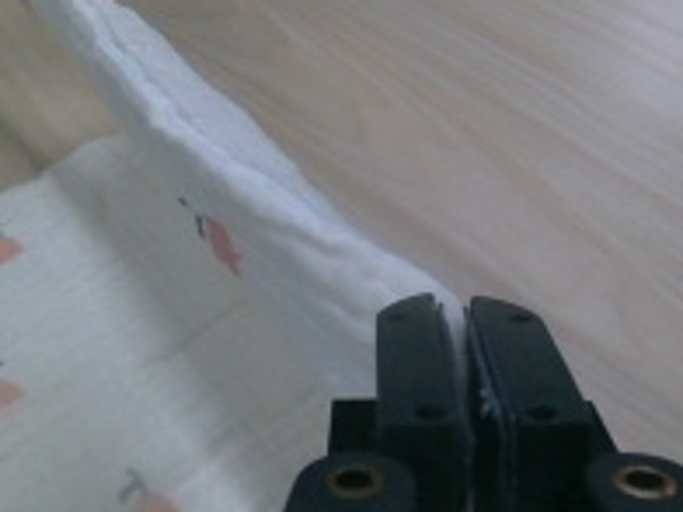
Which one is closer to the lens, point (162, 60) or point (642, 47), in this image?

Point (162, 60) is the nearer one.

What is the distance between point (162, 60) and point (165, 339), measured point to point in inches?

Straight line: 3.7 in.

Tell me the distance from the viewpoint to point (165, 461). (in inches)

About 8.9 in.

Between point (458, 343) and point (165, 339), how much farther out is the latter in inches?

The gap is 6.3 in.

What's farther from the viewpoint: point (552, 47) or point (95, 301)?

Point (552, 47) is deeper.

